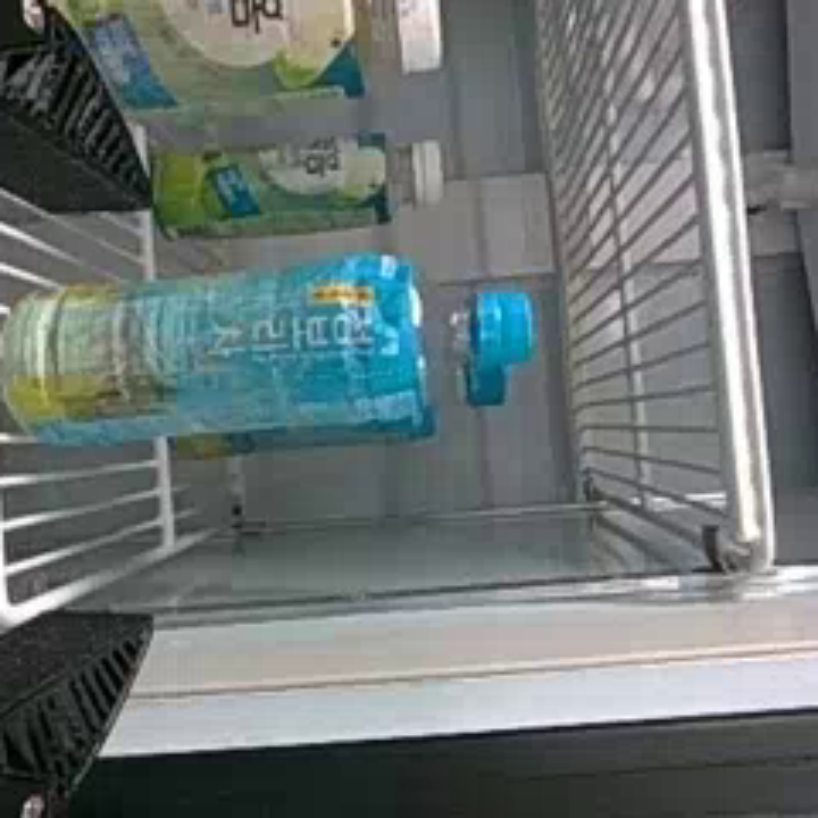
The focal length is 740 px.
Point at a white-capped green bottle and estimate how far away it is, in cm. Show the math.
Pixel: (332, 182)
Edges: (294, 144), (303, 229)
Apparent span = √((303 − 294)² + (229 − 144)²) = 85 px
True span ≈ 5.0 cm
Depth = focal length × true span ÷ apparent span = 740 × 5.0 ÷ 85 = 43.5 cm
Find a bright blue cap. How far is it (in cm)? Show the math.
Pixel: (502, 308)
Edges: (504, 294), (504, 366)
Apparent span = 366 − 294 = 72 px
True span ≈ 2.8 cm
Depth = focal length × true span ÷ apparent span = 740 × 2.8 ÷ 72 = 28.8 cm
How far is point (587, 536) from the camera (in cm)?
45.3
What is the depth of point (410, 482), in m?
0.61
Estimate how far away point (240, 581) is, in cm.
38.8
